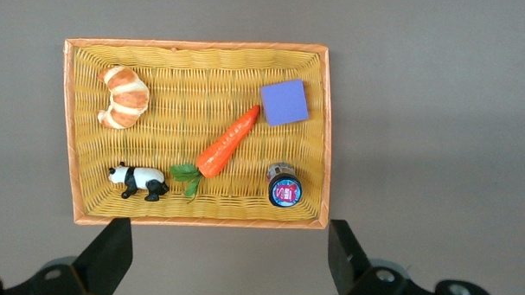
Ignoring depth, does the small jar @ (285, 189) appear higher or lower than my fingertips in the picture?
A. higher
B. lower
A
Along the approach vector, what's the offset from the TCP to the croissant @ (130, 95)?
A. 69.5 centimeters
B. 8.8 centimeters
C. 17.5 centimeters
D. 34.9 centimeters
D
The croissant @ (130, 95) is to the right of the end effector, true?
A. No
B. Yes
A
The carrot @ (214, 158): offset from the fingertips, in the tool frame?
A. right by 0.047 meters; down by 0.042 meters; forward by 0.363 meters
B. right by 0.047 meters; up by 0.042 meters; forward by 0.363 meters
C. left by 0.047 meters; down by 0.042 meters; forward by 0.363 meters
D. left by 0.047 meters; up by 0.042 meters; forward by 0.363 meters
C
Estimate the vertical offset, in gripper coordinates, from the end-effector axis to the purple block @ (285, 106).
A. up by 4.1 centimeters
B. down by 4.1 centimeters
A
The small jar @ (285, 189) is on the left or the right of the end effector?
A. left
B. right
B
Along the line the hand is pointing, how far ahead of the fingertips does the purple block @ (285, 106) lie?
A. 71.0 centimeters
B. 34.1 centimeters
B
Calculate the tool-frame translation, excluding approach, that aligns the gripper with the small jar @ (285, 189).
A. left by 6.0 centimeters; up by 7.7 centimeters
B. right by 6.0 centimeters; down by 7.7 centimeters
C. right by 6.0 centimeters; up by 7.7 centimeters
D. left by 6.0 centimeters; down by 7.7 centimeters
B
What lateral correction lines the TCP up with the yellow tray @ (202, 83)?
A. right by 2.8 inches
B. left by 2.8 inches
B
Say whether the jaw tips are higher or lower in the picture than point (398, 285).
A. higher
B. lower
A
